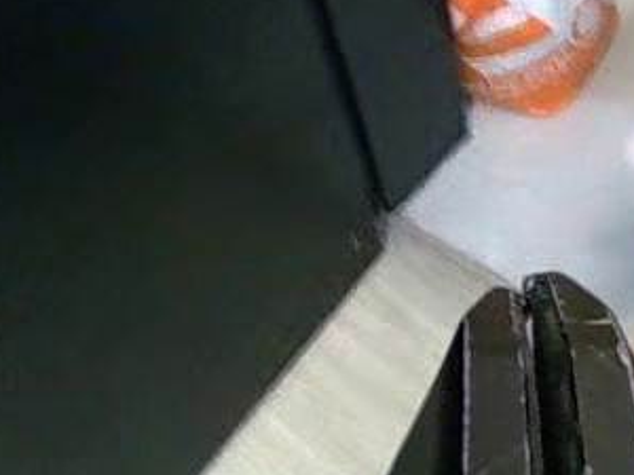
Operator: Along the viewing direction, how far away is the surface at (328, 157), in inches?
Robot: Depth: 32.4 in.
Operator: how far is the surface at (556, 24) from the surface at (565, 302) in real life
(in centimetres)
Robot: 88.5 cm
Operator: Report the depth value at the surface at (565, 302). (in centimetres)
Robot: I'd say 8.7 cm.
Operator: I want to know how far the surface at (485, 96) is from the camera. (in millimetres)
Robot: Maybe 1029 mm.
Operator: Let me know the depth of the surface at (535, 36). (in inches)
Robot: Close to 35.9 in.
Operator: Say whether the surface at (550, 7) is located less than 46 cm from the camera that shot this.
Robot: nope
